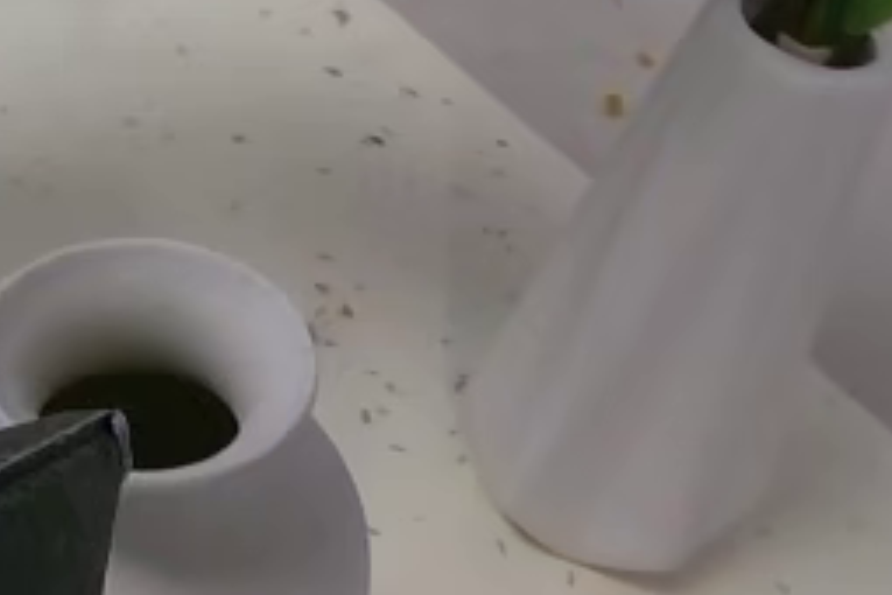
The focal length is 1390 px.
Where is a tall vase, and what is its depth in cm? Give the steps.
Location: (631, 397)
Edges: (574, 216), (808, 356)
Size in the image = √((808 - 574)² + (356 - 216)²) = 273 px
True size ≈ 6.0 cm
Distance from the camera = focal length × true size / size in the image = 1390 × 6.0 / 273 = 30.5 cm
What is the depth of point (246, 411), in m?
0.199
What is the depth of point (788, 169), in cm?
27.4
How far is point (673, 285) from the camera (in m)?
0.294
